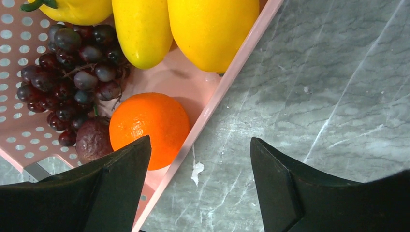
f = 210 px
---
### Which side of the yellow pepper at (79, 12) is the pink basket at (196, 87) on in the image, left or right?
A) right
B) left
A

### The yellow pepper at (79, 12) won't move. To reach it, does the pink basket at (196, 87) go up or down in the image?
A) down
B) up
B

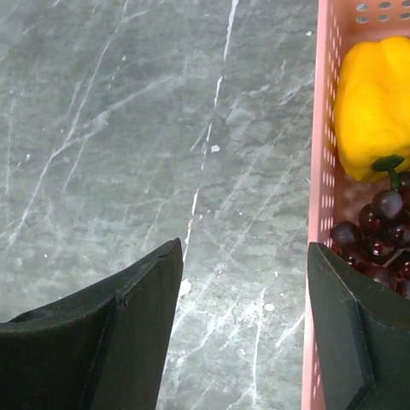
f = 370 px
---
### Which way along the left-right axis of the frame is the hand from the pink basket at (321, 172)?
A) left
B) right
A

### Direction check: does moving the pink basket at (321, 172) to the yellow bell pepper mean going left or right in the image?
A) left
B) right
B

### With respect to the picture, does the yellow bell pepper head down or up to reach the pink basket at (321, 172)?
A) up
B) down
B

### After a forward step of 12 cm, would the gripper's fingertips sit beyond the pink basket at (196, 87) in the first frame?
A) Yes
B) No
A

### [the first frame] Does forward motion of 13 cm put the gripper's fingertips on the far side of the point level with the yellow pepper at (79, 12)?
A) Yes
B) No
A

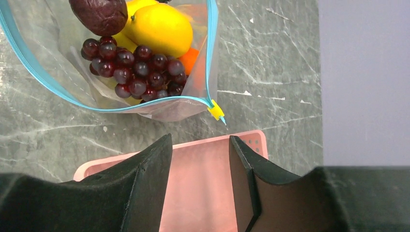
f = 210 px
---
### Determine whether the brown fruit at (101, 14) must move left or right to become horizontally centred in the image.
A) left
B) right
B

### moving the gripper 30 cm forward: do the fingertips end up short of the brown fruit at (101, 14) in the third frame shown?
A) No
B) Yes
A

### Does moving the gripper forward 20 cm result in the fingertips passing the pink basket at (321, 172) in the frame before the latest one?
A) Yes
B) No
A

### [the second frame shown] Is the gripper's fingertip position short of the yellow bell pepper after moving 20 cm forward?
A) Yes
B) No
B

